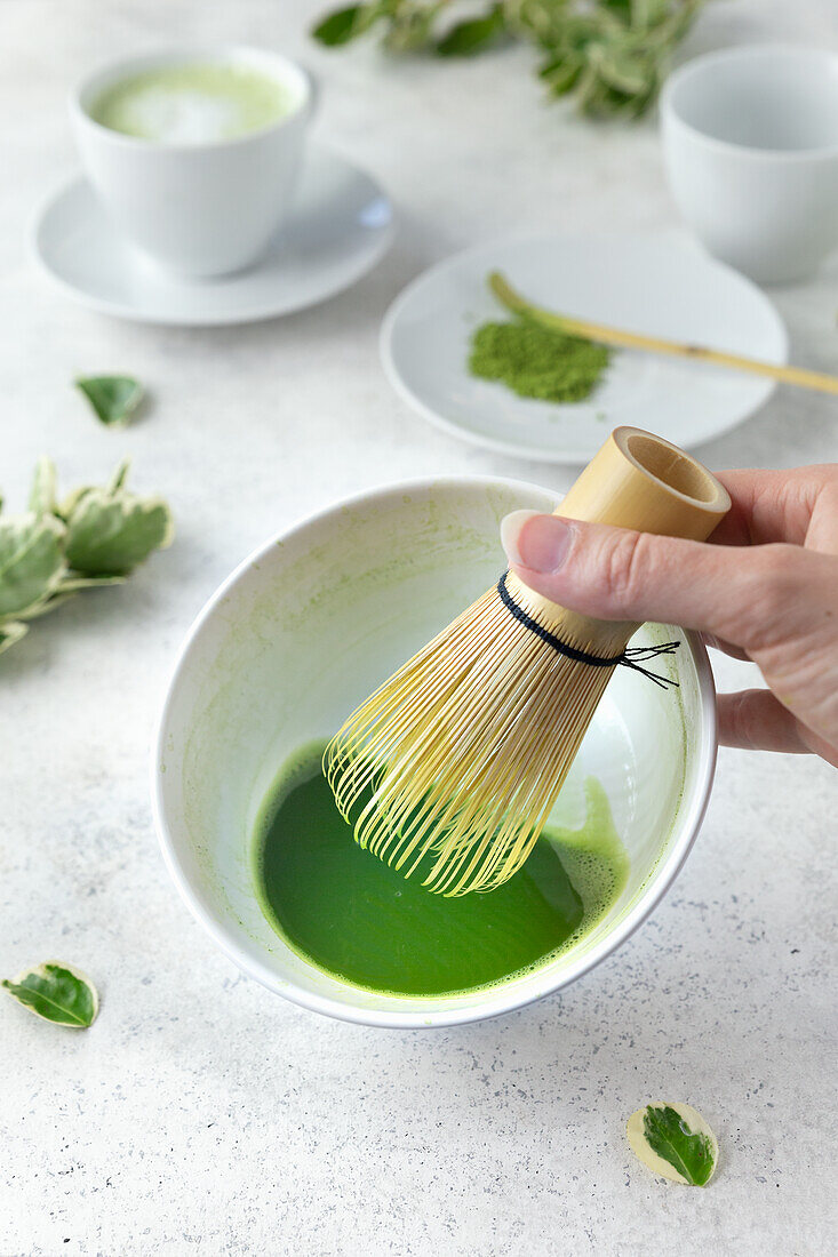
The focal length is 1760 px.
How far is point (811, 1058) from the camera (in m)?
0.422
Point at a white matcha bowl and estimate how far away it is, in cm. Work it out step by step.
Pixel: (334, 663)
Edge pixels: (172, 681), (708, 783)
Size in the image = sqrt((708 - 172)^2 + (783 - 681)^2) = 546 px
Physical size ≈ 13.9 cm
Distance = focal length * physical size / size in the image = 1760 * 13.9 / 546 = 44.8 cm
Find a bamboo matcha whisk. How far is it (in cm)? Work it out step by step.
Pixel: (505, 695)
Edge pixels: (389, 862), (679, 450)
Size in the image = sqrt((679 - 389)^2 + (862 - 450)^2) = 504 px
Physical size ≈ 11.9 cm
Distance = focal length * physical size / size in the image = 1760 * 11.9 / 504 = 41.6 cm
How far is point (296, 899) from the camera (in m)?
0.437
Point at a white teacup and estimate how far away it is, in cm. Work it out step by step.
Pixel: (197, 177)
Edge pixels: (88, 175), (300, 165)
Size in the image = sqrt((300 - 88)^2 + (175 - 165)^2) = 212 px
Physical size ≈ 7.3 cm
Distance = focal length * physical size / size in the image = 1760 * 7.3 / 212 = 60.6 cm
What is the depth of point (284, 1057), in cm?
42.3
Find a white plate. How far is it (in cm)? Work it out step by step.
Pixel: (597, 296)
Edge pixels: (382, 349), (785, 337)
Size in the image = sqrt((785 - 382)^2 + (349 - 337)^2) = 403 px
Physical size ≈ 14.0 cm
Distance = focal length * physical size / size in the image = 1760 * 14.0 / 403 = 61.1 cm
